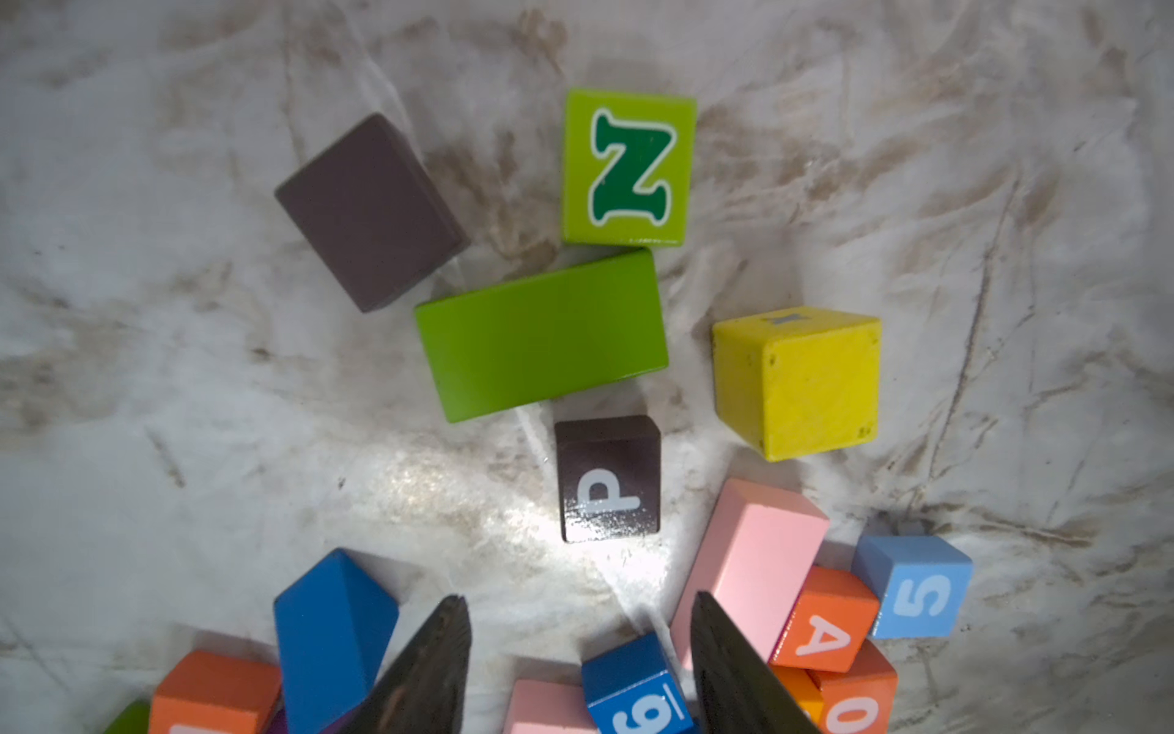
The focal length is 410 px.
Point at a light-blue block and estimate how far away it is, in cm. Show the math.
Position in the image: (915, 569)
Edges: (869, 587), (967, 587)
Size in the image = 967 - 869 = 98 px
Actual size ~ 3.3 cm
Distance from the camera = focal length * actual size / size in the image = 410 * 3.3 / 98 = 13.8 cm
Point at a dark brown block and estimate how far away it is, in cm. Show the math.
Position in the image: (361, 200)
Edges: (319, 255), (426, 174)
Size in the image = sqrt((426 - 319)**2 + (255 - 174)**2) = 134 px
Actual size ~ 2.9 cm
Distance from the camera = focal length * actual size / size in the image = 410 * 2.9 / 134 = 8.9 cm
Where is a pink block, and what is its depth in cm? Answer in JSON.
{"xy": [764, 533], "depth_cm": 12.5}
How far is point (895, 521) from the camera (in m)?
0.147
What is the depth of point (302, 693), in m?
0.117
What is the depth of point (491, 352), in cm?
10.2
